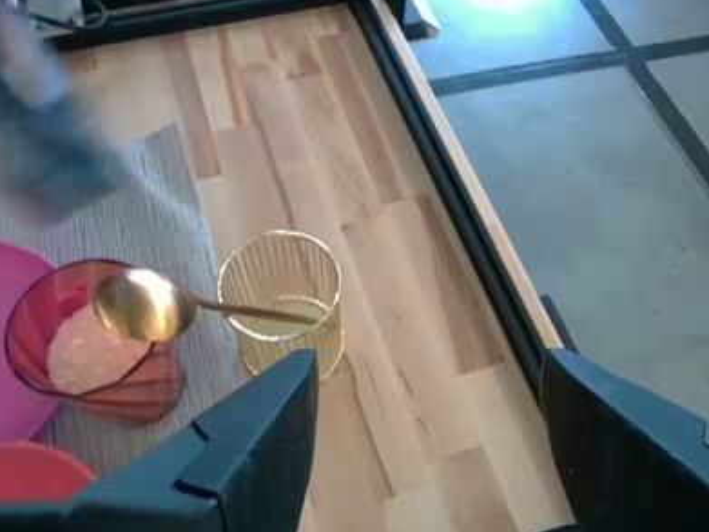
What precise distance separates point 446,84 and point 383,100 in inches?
50.29

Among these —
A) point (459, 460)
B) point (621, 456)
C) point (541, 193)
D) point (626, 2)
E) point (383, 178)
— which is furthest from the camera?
point (626, 2)

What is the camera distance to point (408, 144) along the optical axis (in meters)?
0.58

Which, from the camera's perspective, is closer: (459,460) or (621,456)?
(621,456)

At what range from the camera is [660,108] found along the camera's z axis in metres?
1.77

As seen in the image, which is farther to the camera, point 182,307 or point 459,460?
point 459,460

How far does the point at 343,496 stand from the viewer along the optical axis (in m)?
0.41

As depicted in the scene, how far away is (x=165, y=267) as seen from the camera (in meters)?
0.51

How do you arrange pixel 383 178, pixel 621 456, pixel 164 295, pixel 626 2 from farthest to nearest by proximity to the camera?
pixel 626 2 → pixel 383 178 → pixel 164 295 → pixel 621 456

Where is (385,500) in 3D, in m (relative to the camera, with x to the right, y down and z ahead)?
(0.023, 0.167, 0.414)

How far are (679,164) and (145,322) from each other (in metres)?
1.73

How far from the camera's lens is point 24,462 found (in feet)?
1.20

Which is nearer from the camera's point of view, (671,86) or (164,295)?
(164,295)

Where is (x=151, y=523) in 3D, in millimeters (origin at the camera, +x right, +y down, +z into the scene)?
(-16, 20, 46)

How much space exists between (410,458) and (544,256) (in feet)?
3.81

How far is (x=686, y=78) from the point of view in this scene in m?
1.84

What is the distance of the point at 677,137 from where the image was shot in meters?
1.71

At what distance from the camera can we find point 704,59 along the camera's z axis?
188.8 cm

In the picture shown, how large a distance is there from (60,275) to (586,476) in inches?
14.25

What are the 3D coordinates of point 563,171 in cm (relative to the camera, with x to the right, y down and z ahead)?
(59.1, -26.5, 163.1)

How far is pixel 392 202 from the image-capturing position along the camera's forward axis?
1.791 ft

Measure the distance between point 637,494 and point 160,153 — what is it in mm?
557

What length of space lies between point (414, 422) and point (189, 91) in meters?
0.40
